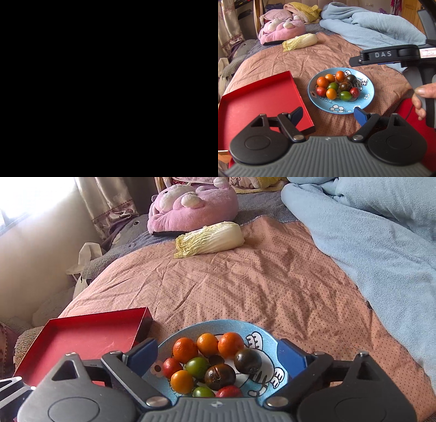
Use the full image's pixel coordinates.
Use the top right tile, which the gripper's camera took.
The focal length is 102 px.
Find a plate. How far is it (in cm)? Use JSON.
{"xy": [369, 100], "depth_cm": 26.0}
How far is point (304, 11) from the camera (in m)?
1.00
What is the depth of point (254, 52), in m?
0.56
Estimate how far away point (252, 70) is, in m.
0.40
